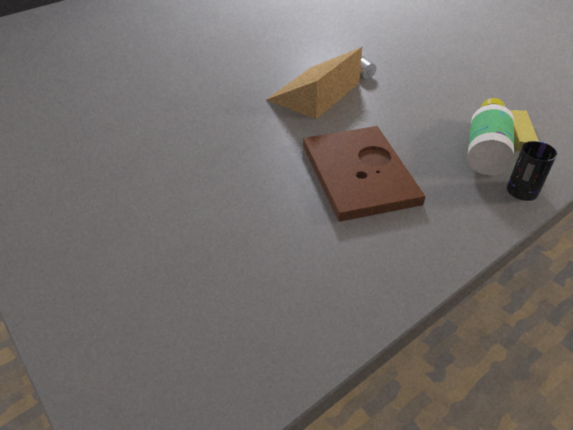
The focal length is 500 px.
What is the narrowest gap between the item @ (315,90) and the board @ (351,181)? 5.7 centimeters
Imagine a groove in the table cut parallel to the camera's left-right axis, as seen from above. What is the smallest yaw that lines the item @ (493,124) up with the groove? 72 degrees
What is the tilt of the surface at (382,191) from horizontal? 0 degrees
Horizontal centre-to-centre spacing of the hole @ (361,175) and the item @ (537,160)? 19.0 centimeters
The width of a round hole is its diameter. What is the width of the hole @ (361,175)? 1.4 centimeters
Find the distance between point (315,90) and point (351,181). 15.9 centimeters
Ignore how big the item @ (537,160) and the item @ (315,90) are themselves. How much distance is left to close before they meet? 26.4 centimeters
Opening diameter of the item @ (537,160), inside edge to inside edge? 3.4 centimeters
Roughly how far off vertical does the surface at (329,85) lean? 0 degrees
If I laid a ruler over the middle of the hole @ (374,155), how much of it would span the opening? 4.1 centimeters
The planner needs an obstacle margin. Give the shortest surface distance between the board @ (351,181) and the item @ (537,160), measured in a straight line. 10.5 centimeters
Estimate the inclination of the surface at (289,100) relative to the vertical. 0 degrees
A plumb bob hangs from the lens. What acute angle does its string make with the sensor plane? 44 degrees
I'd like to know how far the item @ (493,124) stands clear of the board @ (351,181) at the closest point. 7.5 centimeters
